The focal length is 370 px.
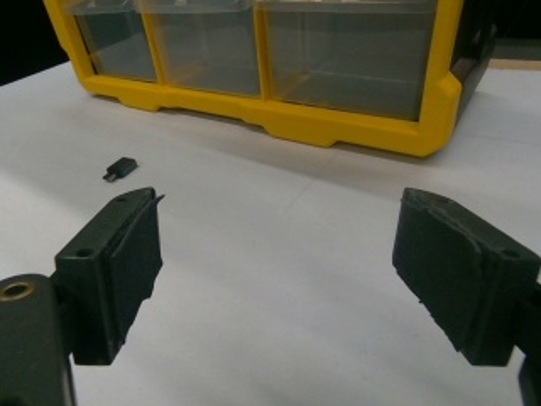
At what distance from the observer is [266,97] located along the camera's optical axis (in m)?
0.290

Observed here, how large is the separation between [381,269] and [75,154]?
0.267 meters

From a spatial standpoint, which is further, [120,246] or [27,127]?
[27,127]

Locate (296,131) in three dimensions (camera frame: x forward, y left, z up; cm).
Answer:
(27.8, -1.9, 5.4)

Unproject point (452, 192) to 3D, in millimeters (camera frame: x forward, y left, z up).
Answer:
(222, -106, 6)

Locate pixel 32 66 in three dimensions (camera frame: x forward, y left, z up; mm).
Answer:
(868, 589, 338)

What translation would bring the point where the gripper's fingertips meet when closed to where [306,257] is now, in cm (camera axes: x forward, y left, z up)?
(7.8, -1.7, -2.0)

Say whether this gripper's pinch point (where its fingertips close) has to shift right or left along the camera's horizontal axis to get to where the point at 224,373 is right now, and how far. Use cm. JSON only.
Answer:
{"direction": "left", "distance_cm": 2.0}

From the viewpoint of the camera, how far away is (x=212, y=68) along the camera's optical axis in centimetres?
30.6

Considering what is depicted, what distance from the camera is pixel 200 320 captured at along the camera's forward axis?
16.5cm

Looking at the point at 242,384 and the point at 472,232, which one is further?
the point at 242,384

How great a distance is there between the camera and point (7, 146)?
33.4 cm

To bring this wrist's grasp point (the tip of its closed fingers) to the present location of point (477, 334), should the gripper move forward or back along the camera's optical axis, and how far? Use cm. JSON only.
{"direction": "back", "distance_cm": 3.4}

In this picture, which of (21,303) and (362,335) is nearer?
(21,303)

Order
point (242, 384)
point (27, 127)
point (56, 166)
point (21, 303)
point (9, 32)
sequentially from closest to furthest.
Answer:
point (21, 303) → point (242, 384) → point (56, 166) → point (27, 127) → point (9, 32)

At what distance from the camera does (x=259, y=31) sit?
259 mm

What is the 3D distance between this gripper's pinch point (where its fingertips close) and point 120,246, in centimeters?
5.0

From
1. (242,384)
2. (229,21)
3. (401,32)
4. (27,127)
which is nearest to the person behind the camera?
(242,384)

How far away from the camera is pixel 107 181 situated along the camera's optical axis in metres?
0.267

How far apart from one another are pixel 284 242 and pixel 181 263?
2.23 inches

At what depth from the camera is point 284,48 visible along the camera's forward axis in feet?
0.859

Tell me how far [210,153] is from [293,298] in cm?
15.5

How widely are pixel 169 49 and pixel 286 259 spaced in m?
0.233

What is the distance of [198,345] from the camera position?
15.4 centimetres

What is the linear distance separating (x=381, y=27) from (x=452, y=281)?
183mm

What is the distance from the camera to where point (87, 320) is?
0.070 m

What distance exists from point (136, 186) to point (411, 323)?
0.643 ft
